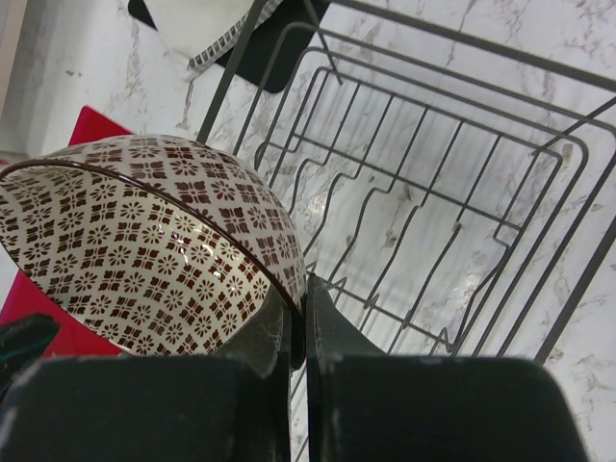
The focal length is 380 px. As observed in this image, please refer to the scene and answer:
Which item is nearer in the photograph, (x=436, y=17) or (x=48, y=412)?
(x=48, y=412)

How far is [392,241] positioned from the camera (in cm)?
34.0

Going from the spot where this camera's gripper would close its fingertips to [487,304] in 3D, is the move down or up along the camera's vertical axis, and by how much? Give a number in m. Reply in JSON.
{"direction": "down", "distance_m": 0.041}

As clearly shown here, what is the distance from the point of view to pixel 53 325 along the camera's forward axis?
152 millimetres

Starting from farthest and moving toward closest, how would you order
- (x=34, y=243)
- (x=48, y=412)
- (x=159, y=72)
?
(x=159, y=72) > (x=34, y=243) > (x=48, y=412)

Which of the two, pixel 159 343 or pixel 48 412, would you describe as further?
pixel 159 343

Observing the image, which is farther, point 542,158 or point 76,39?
point 76,39

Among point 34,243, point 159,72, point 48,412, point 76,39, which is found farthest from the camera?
point 76,39

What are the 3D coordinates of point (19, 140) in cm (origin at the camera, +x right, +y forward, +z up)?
(-36.7, 47.6, 11.8)

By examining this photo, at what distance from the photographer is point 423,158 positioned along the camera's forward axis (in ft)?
1.073

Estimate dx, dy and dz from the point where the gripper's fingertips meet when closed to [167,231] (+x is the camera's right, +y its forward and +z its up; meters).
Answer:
(-0.060, 0.020, 0.021)

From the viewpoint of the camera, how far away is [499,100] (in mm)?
307

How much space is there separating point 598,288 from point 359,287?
189 millimetres

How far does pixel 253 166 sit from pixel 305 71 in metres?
0.103

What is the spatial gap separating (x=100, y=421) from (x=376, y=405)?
23 millimetres

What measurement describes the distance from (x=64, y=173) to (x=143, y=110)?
12.64 inches

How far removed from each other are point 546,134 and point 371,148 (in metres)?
0.140

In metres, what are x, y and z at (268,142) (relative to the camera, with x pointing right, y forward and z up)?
(-0.038, 0.370, 0.088)

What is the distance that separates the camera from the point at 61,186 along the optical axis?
135mm

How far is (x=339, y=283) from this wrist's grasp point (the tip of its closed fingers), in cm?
21.0

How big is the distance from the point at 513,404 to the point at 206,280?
0.154 metres

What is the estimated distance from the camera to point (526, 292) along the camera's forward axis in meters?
0.308

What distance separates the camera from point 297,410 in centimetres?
10.1

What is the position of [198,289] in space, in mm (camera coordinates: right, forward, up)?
(-49, 172, -26)

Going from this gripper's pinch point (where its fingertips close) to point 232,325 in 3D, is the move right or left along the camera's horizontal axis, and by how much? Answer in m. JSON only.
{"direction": "left", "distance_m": 0.031}

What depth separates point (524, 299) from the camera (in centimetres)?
30.9

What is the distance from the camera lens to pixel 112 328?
164 millimetres
